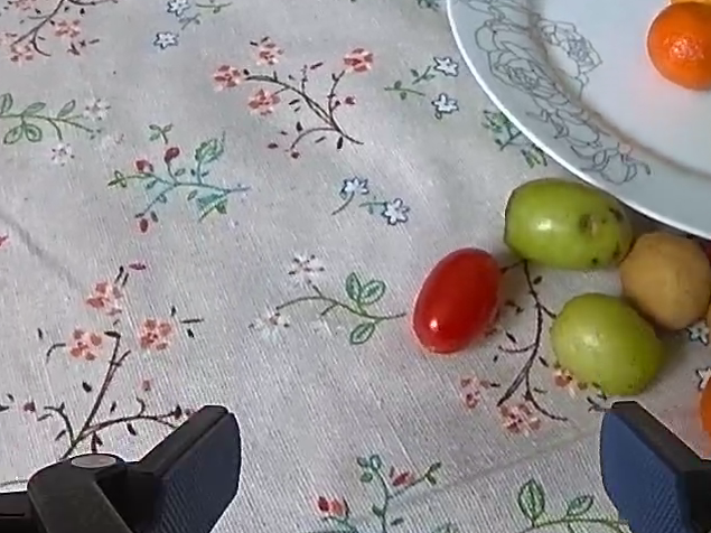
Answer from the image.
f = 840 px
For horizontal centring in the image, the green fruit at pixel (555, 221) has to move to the left.
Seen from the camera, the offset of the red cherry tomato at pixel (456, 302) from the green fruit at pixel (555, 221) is 2.8 cm left, 2.2 cm down and 0.9 cm back.
